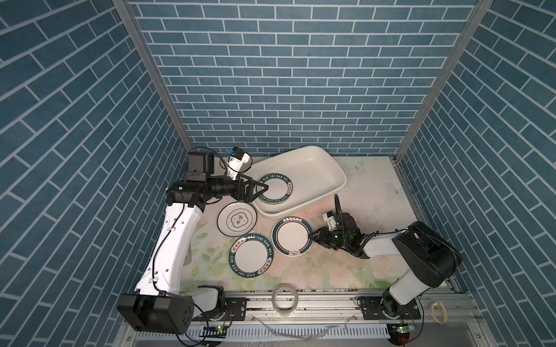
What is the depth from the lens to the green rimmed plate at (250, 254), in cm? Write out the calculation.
True span ≈ 18.0 cm
Opposite edges: (235, 239), (266, 270)
Span in pixels = √((266 - 235)² + (270 - 239)²) = 44 px
Focal length ≈ 210 px
Depth = focal length × true span / span in pixels = 210 × 18.0 / 44 = 85.9 cm
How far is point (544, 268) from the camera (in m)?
0.558
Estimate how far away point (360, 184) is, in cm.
112.7
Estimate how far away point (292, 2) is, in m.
0.714
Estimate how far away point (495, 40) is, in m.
0.684
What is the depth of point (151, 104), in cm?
88.6
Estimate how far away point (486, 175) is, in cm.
72.1
